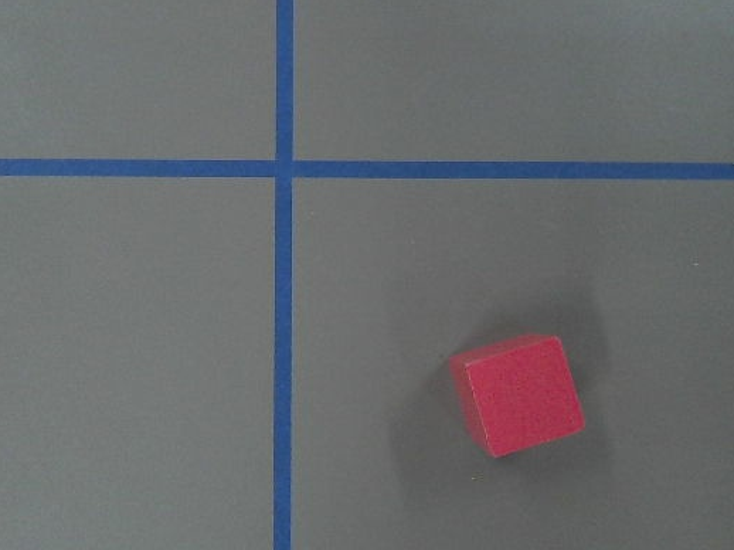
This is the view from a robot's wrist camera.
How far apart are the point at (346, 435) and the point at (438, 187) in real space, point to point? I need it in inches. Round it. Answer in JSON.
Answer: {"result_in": 6}
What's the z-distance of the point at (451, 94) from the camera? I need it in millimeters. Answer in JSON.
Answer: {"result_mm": 393}
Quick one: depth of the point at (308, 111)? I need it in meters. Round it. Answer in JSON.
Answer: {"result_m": 0.39}
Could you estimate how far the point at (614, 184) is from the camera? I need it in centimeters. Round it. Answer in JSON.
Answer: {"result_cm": 40}
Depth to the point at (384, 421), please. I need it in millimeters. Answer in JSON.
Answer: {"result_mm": 380}
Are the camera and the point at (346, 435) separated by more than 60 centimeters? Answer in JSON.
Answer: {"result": false}
